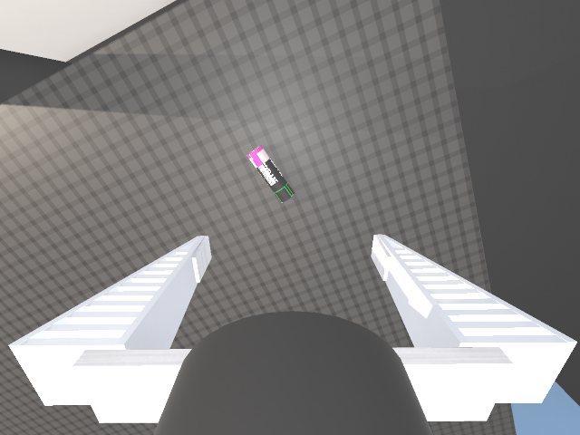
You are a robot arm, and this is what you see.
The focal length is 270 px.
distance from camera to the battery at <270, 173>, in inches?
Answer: Estimated at 12.4 in.
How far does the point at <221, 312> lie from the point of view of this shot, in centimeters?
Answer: It's 41.7 cm away.
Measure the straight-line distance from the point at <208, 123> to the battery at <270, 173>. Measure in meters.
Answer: roughly 0.091 m
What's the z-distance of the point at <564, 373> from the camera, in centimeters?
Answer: 166.4 cm or so.
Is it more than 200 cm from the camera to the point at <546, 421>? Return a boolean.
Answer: False
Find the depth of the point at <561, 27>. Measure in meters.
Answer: The depth is 0.972 m.
